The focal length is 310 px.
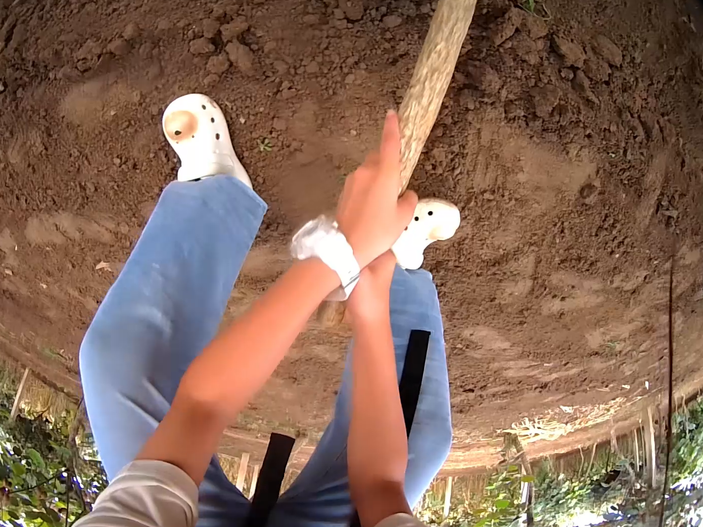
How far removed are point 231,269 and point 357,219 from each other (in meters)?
0.229

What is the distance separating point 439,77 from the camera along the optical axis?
243mm

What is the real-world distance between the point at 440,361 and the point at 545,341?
863mm

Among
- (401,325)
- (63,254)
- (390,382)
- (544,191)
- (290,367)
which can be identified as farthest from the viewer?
(290,367)

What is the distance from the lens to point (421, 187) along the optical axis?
22.81 inches

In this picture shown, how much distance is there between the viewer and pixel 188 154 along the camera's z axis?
0.448 metres

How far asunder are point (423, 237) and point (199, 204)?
1.240 ft

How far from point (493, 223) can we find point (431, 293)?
22.6cm

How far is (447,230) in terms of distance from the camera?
0.546 metres

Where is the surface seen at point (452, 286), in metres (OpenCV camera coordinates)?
(0.271, 0.059, 0.799)

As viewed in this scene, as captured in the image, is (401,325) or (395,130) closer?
(395,130)

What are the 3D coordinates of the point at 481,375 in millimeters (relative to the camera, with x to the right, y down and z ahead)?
(590, 490, 1241)

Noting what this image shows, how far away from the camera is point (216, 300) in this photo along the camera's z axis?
0.374 metres

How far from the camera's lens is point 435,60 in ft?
0.774

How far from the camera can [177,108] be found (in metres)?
0.398

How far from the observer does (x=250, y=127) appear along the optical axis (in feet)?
1.596

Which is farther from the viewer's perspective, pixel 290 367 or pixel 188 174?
pixel 290 367

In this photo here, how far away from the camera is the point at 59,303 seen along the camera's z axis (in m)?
1.084

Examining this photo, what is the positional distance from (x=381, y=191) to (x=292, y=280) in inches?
4.16

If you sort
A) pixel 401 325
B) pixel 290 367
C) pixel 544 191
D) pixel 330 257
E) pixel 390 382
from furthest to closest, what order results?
pixel 290 367
pixel 544 191
pixel 401 325
pixel 390 382
pixel 330 257

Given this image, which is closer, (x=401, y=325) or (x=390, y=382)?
(x=390, y=382)

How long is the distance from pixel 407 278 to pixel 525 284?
47.8 centimetres

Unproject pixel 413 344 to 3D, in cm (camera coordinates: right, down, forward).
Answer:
(9.8, 12.4, 46.7)
